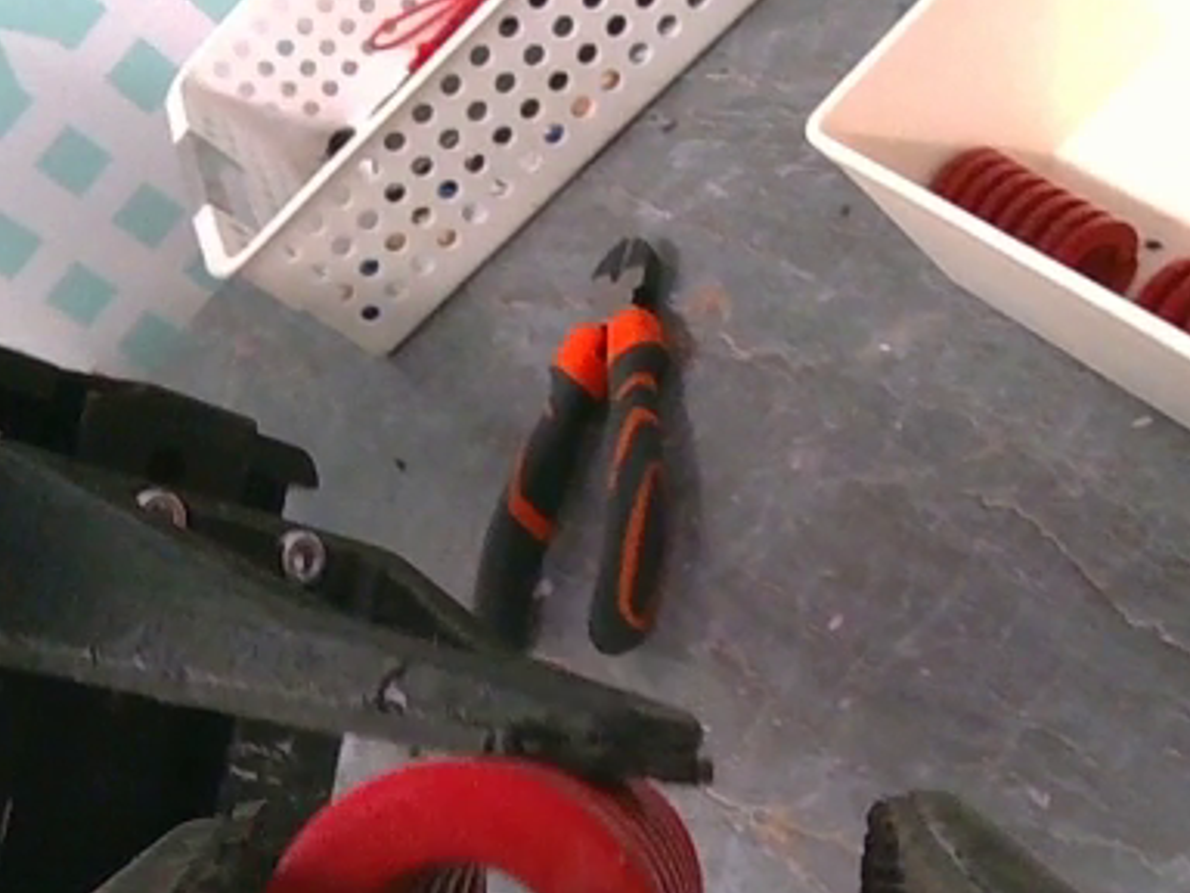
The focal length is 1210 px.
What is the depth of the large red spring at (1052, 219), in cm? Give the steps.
Real size ~ 5.6 cm
Edges: (950, 162), (1136, 267)
Size in pixels = sqrt((1136 - 950)**2 + (267 - 162)**2) = 214 px
Depth = focal length * real size / size in pixels = 1210 * 5.6 / 214 = 31.7 cm
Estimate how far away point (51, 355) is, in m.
0.681
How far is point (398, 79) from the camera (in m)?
0.622
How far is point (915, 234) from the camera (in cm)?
31.7
